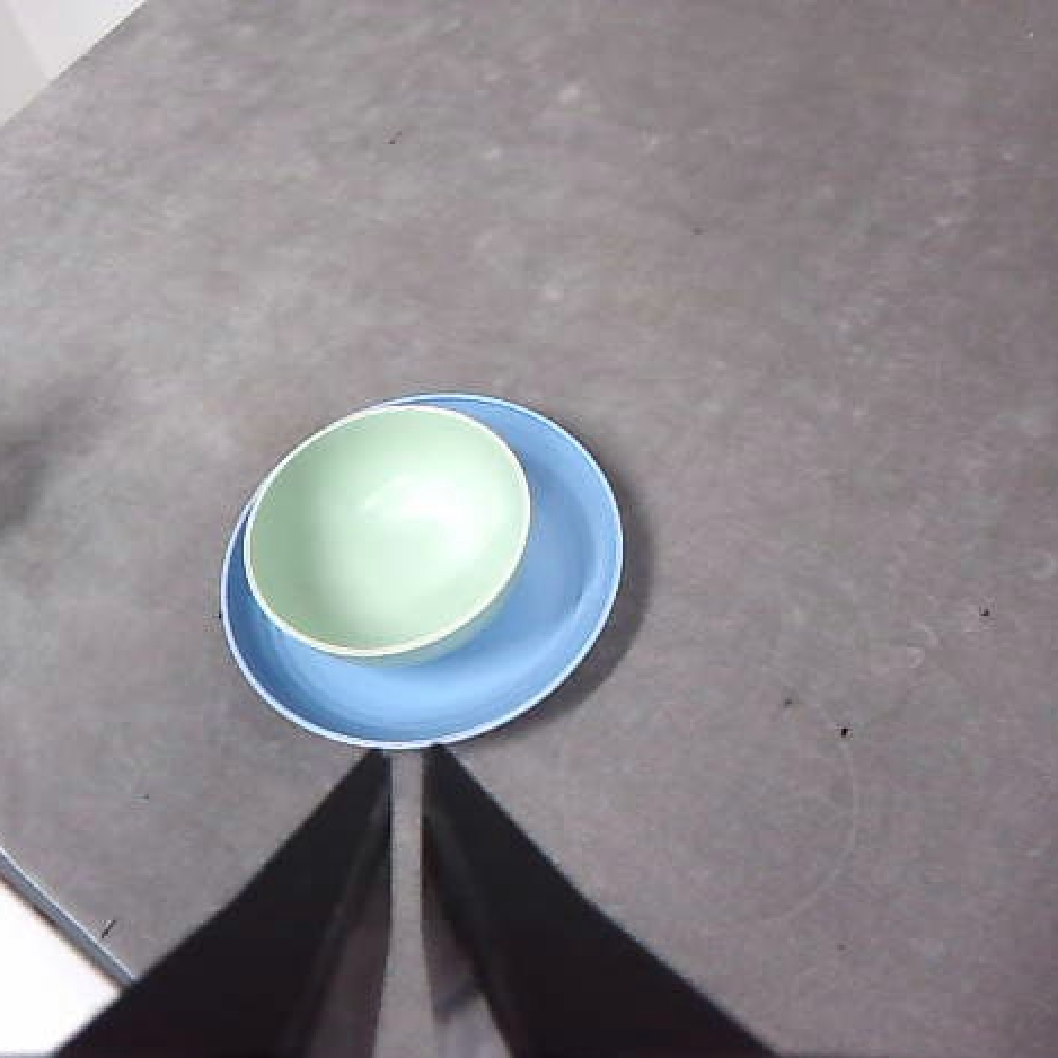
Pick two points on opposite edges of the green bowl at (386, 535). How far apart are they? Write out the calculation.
Actual size ≈ 13.2 cm
Edges: (247, 534), (526, 534)
Size in the image = 526 - 247 = 279 px
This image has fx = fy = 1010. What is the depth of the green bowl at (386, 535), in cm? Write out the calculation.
Distance = focal length * actual size / size in the image = 1010 * 13.2 / 279 = 47.8 cm
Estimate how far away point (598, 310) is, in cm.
58.3
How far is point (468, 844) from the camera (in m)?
0.095
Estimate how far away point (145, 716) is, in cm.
51.2
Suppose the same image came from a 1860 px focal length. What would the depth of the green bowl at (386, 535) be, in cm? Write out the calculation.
Distance = focal length * actual size / size in the image = 1860 * 13.2 / 279 = 88.0 cm
